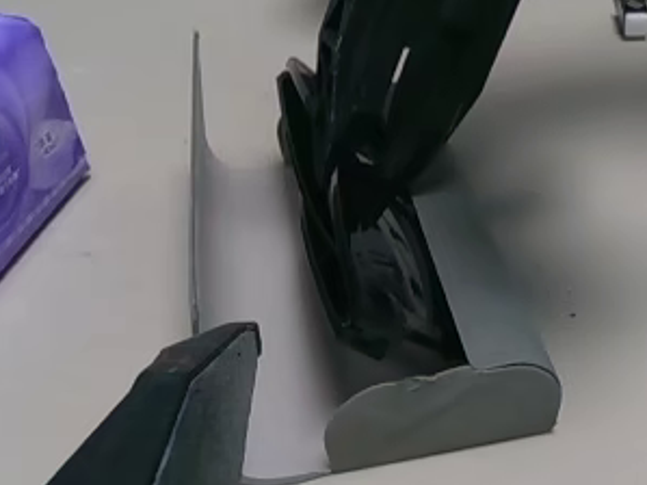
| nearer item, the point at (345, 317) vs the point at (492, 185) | The point at (345, 317). |
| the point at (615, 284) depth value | 24.8 cm. |
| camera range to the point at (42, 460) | 22.4 cm. |
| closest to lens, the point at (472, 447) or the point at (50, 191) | The point at (472, 447). |
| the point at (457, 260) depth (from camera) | 22.4 cm. |
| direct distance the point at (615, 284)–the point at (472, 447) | 7.6 cm. |
